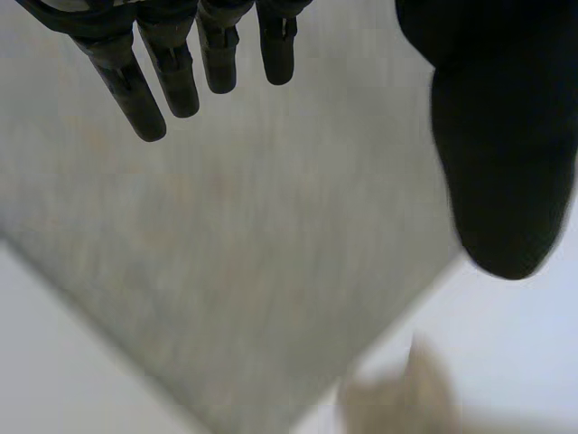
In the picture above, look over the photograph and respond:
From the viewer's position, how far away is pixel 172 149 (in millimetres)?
578

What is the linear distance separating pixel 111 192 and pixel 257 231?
0.24 metres

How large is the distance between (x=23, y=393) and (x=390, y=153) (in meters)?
0.67

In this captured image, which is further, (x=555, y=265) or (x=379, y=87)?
(x=379, y=87)

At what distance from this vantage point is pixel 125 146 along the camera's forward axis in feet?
1.86

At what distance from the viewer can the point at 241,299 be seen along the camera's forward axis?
0.60 m

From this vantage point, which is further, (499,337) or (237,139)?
(237,139)

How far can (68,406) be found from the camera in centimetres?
50.3

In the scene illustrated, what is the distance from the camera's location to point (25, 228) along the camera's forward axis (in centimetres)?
55.2

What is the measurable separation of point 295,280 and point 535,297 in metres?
0.34

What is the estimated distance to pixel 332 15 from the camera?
0.61 metres

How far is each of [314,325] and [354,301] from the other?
81 mm

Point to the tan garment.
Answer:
[397, 401]

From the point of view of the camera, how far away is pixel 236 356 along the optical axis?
602mm

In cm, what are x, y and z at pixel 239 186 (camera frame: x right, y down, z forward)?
(-8.4, -5.6, 59.4)

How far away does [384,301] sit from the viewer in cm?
63.4

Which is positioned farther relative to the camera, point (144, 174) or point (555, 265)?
point (144, 174)

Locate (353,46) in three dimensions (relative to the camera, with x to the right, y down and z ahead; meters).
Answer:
(0.111, -0.302, 0.613)
